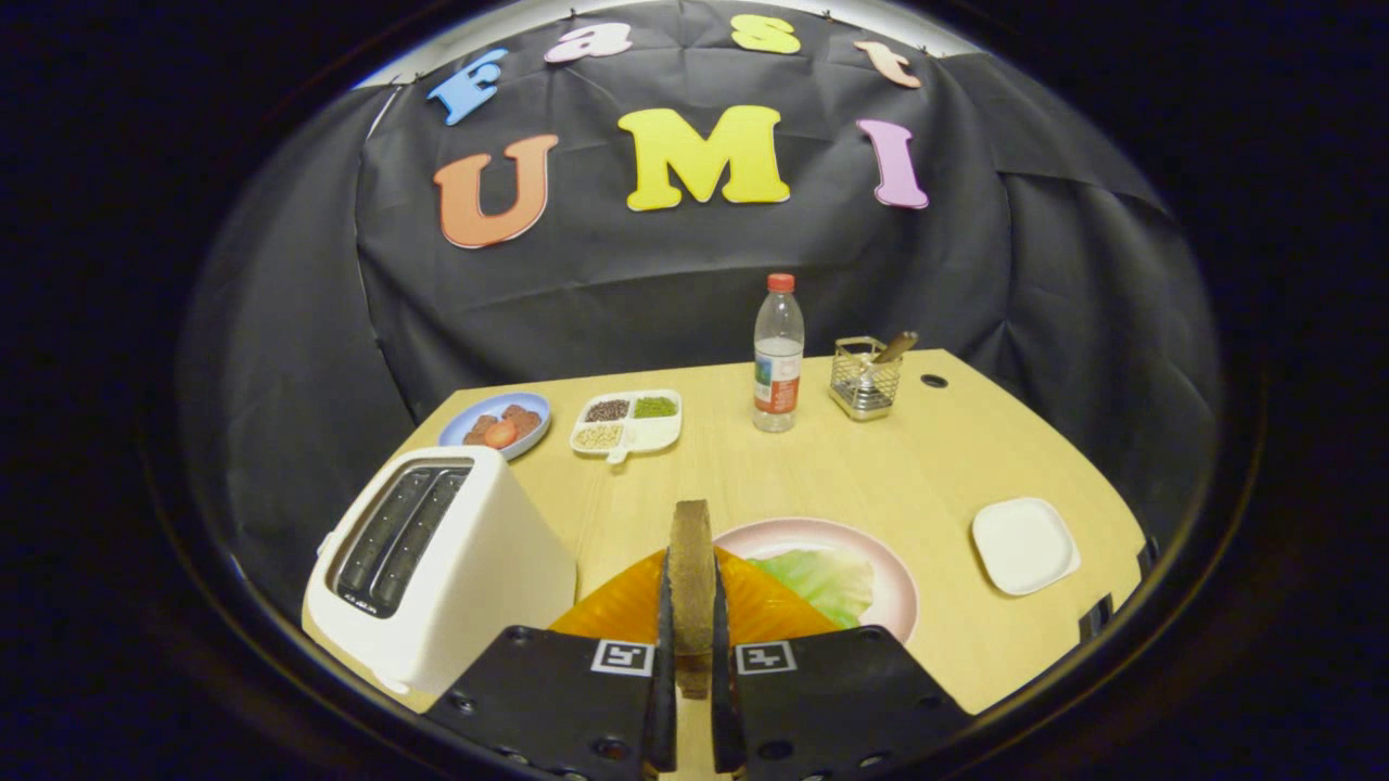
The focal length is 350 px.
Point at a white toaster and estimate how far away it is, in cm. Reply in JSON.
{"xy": [446, 567], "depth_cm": 10.8}
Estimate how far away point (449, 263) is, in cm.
59.2
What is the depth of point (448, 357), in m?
0.70
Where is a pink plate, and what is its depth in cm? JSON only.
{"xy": [778, 535], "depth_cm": 29.2}
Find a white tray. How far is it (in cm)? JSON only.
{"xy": [648, 435], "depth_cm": 46.8}
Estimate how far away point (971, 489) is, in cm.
32.1
